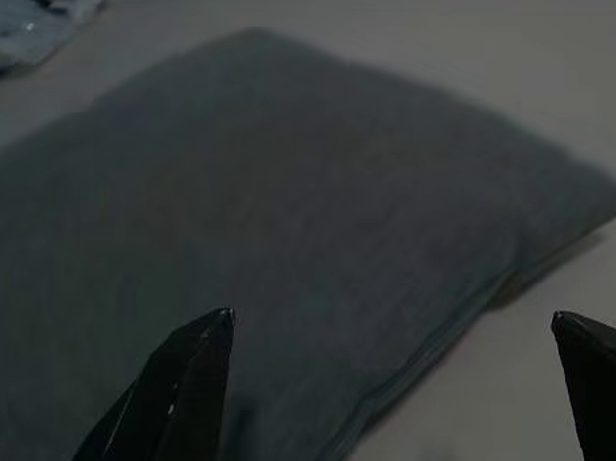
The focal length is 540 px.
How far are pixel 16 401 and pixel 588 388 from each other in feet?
0.513

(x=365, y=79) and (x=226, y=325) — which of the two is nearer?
(x=226, y=325)

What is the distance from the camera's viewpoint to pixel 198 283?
194mm

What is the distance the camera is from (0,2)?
88.1cm

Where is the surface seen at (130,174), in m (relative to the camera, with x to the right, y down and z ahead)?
(-0.076, -0.024, 0.243)

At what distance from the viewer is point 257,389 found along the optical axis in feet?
0.566

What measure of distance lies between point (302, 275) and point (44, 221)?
10.8 cm

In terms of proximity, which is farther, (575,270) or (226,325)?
(575,270)

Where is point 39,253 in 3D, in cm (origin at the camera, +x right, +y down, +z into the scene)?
(-10.0, 0.9, 21.1)

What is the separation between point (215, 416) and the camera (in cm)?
9.6

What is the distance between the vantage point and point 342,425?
18.9 cm

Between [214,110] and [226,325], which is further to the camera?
[214,110]

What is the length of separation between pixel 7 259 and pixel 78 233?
2.6 cm

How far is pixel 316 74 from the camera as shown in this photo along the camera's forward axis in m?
0.301

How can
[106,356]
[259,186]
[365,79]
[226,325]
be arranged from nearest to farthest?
[226,325] → [106,356] → [259,186] → [365,79]

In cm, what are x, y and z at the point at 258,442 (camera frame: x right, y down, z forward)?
(-1.5, 6.6, 16.7)

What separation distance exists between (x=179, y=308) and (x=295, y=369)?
0.146 feet

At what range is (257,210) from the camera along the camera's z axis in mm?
218

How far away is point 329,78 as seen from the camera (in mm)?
296

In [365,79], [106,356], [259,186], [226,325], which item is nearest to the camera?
[226,325]

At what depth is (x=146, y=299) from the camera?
19.0 centimetres

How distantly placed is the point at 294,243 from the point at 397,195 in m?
0.049

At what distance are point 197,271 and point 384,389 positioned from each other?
0.082 metres
